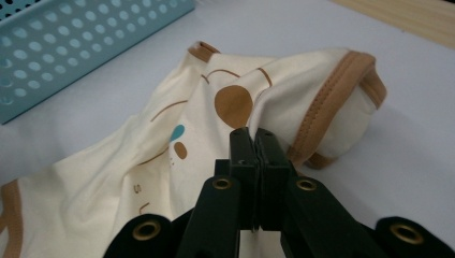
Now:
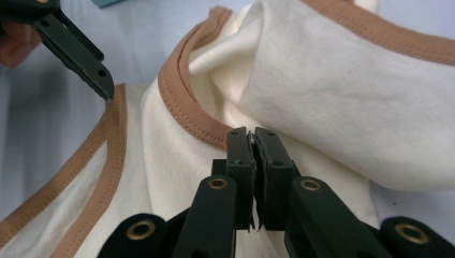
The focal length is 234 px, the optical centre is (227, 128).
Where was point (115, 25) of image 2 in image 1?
[16, 134]
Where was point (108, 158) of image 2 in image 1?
[12, 239]
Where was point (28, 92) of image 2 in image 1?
out of view
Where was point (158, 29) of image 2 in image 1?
[49, 128]
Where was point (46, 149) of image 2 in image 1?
out of view
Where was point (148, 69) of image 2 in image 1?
[43, 160]
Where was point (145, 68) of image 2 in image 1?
[41, 160]
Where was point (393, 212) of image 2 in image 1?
hidden
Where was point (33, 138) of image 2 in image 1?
out of view
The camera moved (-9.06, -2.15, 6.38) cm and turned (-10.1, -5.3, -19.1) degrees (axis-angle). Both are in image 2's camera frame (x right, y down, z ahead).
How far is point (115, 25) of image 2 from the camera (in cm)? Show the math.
In image 1: (16, 134)
Lens distortion: small
Without the rotation = (16, 134) rotated by (10.1, 5.3, 19.1) degrees = (61, 31)
Disparity in x = 61 - 115 = -54 px
Pixels from centre = 61 - 227 = -166 px
Depth = (focal length * move right - pixels from centre * move ahead) / disparity = (234 * (-9.06) - (-166) * 6.38) / (-54) = (-2120.04 - (-1059.08)) / (-54) = -1060.96 / (-54) = 19.6 cm
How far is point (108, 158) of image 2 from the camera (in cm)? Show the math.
In image 1: (12, 239)
Lens distortion: small
Without the rotation = (12, 239) rotated by (10.1, 5.3, 19.1) degrees = (41, 123)
Disparity in x = 41 - 108 = -67 px
Pixels from centre = 41 - 227 = -186 px
Depth = (focal length * move right - pixels from centre * move ahead) / disparity = (234 * (-9.06) - (-186) * 6.38) / (-67) = (-2120.04 - (-1186.68)) / (-67) = -933.36 / (-67) = 13.9 cm
